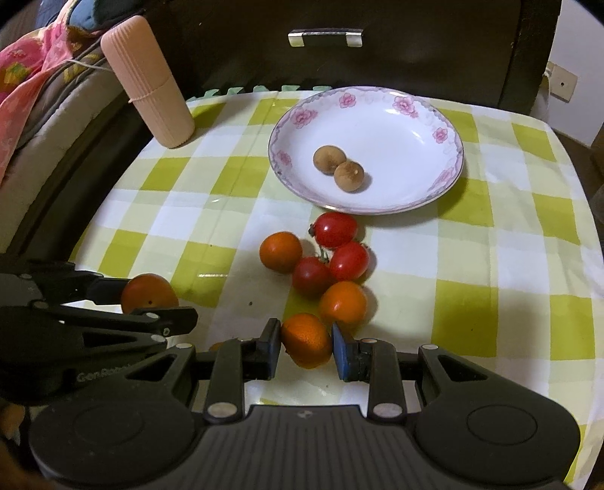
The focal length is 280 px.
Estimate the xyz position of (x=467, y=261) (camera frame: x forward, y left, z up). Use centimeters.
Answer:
(20.0, -13.2, 0.0)

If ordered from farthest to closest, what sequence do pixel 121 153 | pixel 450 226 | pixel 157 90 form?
pixel 121 153, pixel 157 90, pixel 450 226

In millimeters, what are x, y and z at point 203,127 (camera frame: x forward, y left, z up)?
(335, 136, 183)

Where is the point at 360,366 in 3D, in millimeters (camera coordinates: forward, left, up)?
(96, -21, -38)

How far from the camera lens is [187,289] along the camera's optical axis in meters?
0.231

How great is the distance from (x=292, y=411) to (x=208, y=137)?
349 mm

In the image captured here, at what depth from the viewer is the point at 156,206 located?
0.921 feet

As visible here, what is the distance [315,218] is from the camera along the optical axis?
24.3 centimetres

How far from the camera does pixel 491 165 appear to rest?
23.3 cm

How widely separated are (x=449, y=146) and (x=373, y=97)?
10.7cm

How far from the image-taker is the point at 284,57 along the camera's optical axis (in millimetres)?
305

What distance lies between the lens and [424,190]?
8.54 inches

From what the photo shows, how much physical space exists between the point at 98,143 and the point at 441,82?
1.515 ft

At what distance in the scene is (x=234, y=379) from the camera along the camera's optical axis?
70mm

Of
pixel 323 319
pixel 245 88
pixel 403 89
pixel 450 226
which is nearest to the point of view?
pixel 323 319

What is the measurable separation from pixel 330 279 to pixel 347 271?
14mm

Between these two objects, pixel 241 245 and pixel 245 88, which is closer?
pixel 241 245

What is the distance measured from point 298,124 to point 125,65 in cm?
20.7

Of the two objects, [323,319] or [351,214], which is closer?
[323,319]

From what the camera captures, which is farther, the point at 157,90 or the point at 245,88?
the point at 245,88

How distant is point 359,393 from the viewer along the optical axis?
0.576 ft

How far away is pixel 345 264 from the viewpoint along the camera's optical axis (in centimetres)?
19.5

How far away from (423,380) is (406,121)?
0.274 meters
